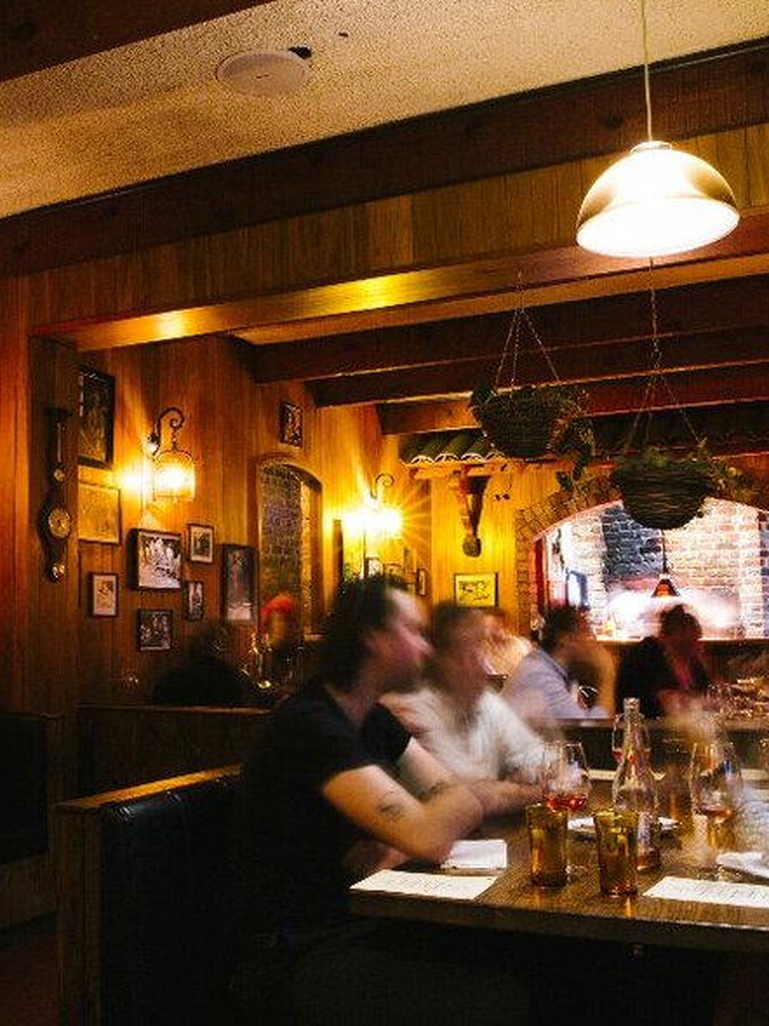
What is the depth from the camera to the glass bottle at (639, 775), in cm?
251.8
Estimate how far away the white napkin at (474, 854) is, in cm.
248.8
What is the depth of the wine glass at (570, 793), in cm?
255.5
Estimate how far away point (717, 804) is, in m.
2.676
